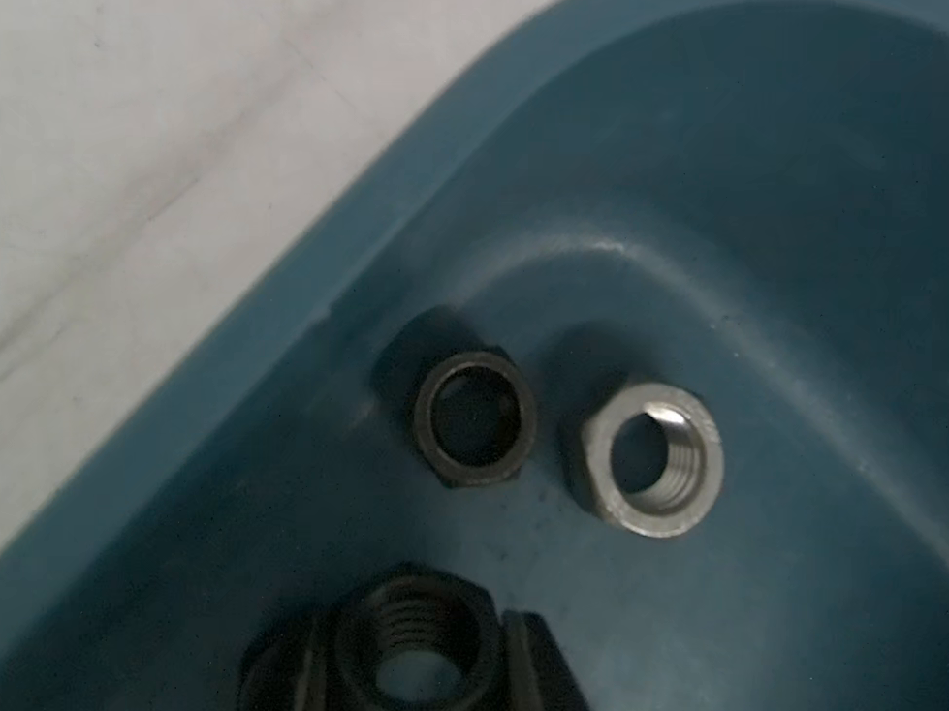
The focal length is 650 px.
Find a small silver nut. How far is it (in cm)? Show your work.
Location: (660, 510)
Edges: (580, 445), (723, 474)
Size in the image = sqrt((723 - 580)^2 + (474 - 445)^2) = 146 px
Physical size ≈ 2.4 cm
Depth = focal length * physical size / size in the image = 650 * 2.4 / 146 = 10.7 cm
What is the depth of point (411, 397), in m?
0.112
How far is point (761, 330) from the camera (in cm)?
11.9
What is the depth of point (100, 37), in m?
0.114
